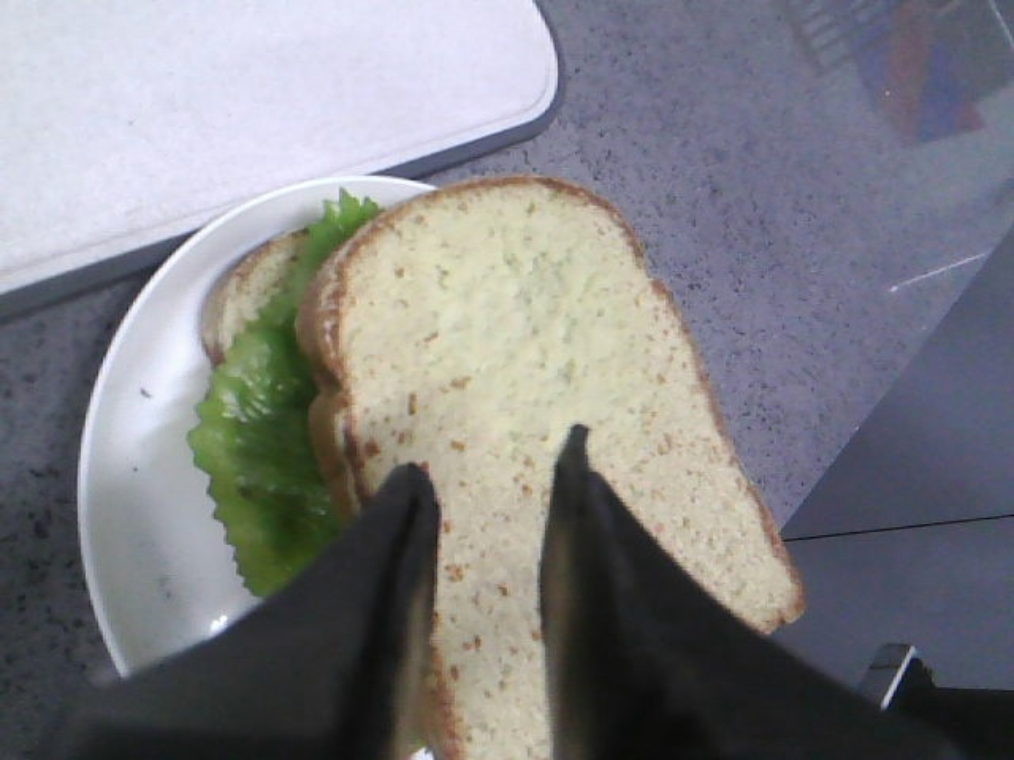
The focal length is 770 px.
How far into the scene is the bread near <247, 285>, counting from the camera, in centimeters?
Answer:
Approximately 20.3cm.
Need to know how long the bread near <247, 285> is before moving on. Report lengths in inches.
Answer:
Roughly 1.5in.
